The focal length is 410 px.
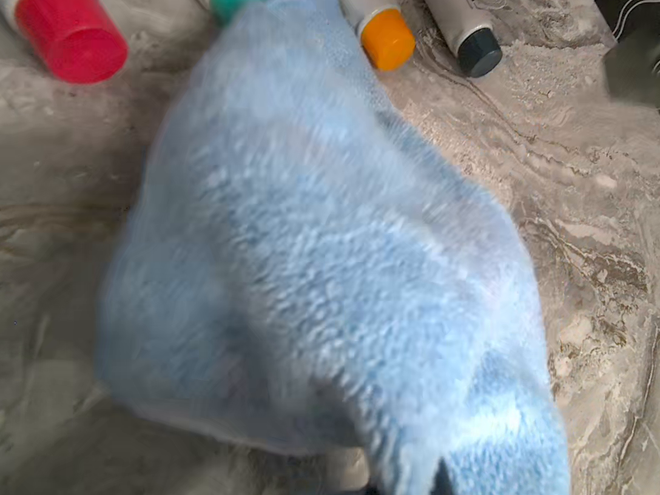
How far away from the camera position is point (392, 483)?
7.1 cm

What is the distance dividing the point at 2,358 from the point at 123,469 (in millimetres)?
50

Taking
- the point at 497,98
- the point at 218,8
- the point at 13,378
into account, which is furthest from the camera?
the point at 497,98

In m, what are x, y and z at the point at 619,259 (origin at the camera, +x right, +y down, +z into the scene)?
(0.239, 0.010, 0.296)

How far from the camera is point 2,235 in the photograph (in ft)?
0.537

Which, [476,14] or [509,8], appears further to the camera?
[509,8]

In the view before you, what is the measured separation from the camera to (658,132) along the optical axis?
0.400 metres

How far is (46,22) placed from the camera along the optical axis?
0.160 meters

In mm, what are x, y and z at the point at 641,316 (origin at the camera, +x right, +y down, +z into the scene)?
(252, 53, 286)

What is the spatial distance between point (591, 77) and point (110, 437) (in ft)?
1.501

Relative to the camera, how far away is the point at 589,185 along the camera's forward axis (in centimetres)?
31.0

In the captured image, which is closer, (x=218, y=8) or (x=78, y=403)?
(x=78, y=403)

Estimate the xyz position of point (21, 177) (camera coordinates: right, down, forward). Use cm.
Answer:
(-10.5, -2.3, 17.0)

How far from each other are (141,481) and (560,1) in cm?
50.6

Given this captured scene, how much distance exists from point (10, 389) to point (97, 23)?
11.8 centimetres

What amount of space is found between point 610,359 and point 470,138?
17.8cm

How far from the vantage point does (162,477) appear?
0.156 meters

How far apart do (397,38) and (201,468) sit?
0.216 m

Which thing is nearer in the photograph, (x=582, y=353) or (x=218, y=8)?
(x=218, y=8)

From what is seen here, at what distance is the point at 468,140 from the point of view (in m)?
0.267

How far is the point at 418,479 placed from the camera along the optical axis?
2.79 inches

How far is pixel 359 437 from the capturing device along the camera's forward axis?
0.258ft

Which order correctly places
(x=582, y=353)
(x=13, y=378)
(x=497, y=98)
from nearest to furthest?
(x=13, y=378)
(x=582, y=353)
(x=497, y=98)
